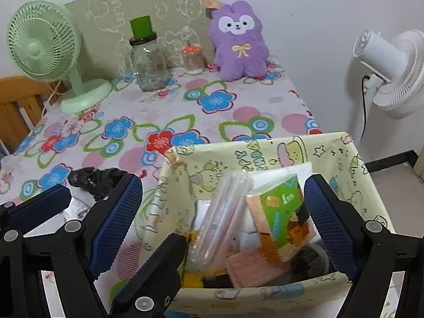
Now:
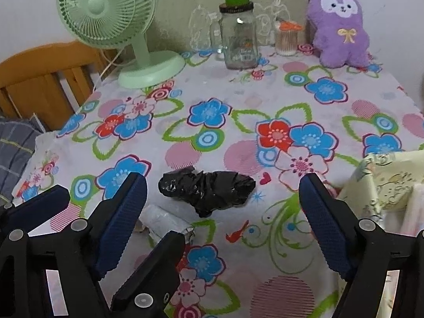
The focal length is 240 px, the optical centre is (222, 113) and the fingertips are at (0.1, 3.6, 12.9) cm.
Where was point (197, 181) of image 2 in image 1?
[91, 175]
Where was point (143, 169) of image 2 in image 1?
[67, 172]
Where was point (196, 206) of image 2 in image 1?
[94, 194]
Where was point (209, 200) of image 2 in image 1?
[98, 188]
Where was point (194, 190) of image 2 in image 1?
[88, 181]
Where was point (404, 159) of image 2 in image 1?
[206, 149]
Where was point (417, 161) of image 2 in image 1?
[222, 151]
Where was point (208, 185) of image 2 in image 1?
[97, 178]
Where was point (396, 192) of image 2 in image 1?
[218, 179]
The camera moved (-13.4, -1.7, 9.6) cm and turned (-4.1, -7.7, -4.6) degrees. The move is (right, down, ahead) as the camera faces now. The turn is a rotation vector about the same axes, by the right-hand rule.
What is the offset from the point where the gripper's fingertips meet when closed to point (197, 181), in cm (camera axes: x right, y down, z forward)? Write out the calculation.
Same point in image 1: (91, 175)
Lens distortion: too large to triangulate
Depth by eye ≈ 24.7 cm
Right of the camera ≈ -2.7 cm
Down from the camera ≈ 7.3 cm
Offset = (right, down, depth) - fingertips = (-2.7, 7.3, 24.7) - (0.1, 3.6, 12.9) = (-2.8, 3.7, 11.8) cm
Is that point where the fingertips would close? no
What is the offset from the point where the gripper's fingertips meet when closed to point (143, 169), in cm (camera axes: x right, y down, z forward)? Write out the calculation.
Same point in image 1: (67, 172)
Lens distortion: too large to triangulate
Depth by eye ≈ 31.5 cm
Right of the camera ≈ -11.0 cm
Down from the camera ≈ 7.8 cm
Offset = (right, down, depth) - fingertips = (-11.0, 7.8, 31.5) - (0.1, 3.6, 12.9) = (-11.1, 4.2, 18.6) cm
Is that point where the fingertips would close? no
